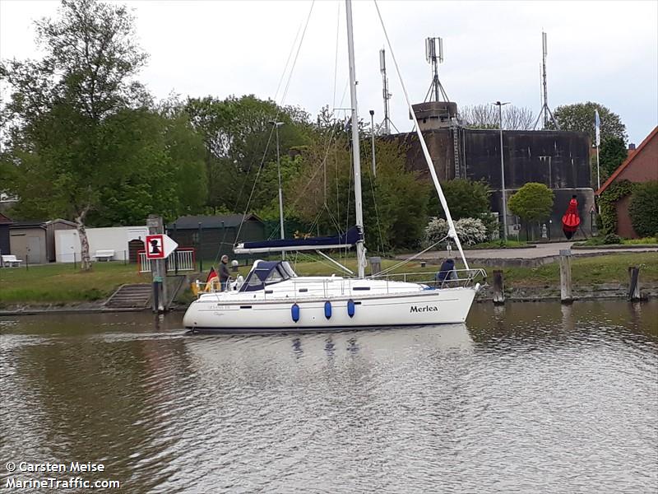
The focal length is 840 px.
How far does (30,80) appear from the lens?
45.3 meters

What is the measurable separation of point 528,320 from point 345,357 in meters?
8.71

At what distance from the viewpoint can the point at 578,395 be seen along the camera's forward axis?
18422 mm

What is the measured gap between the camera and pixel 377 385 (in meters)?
20.5

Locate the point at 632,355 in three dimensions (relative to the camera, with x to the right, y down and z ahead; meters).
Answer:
(8.10, 2.88, 22.27)

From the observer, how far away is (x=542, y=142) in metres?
74.7

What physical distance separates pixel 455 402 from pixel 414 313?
9868mm

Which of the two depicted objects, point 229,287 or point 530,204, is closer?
point 229,287

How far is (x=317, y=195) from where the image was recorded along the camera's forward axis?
5234 cm

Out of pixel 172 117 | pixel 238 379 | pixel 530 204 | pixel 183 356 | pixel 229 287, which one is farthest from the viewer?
pixel 172 117

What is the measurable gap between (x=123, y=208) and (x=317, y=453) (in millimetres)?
52661

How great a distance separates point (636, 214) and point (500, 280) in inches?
740

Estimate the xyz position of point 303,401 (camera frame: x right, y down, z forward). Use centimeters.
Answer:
(-60, 356, 1931)

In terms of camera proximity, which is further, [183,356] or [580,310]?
[580,310]

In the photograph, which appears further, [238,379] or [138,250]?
[138,250]

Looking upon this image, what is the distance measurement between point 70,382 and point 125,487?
9629 mm

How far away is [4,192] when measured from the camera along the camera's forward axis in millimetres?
54125

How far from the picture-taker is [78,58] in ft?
151

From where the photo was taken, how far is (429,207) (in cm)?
5988

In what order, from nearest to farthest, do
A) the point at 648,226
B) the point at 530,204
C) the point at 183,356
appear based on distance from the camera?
the point at 183,356, the point at 648,226, the point at 530,204

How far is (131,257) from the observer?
171ft

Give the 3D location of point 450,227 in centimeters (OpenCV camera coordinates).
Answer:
(440, -70, 3033)

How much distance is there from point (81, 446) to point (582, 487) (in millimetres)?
9493
